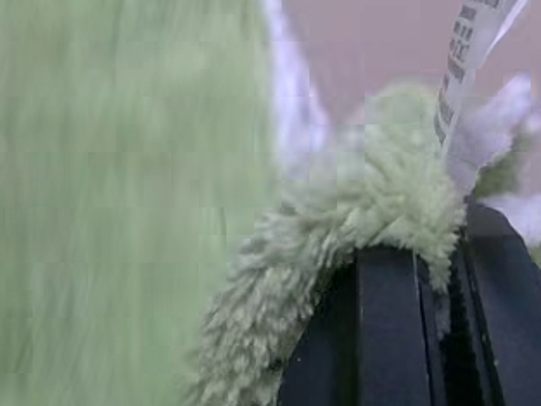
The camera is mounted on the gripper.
### distance from camera to the white label at (498, 0) in inches?
3.3 inches

### Give the depth of point (413, 325) relative to the camera. (Unit: inches)
2.6 inches

### Estimate the camera's range to point (273, 289). (Unit: inches)
3.1 inches

### Straight-line distance, point (289, 393) to point (239, 361) in inches?
0.6 inches

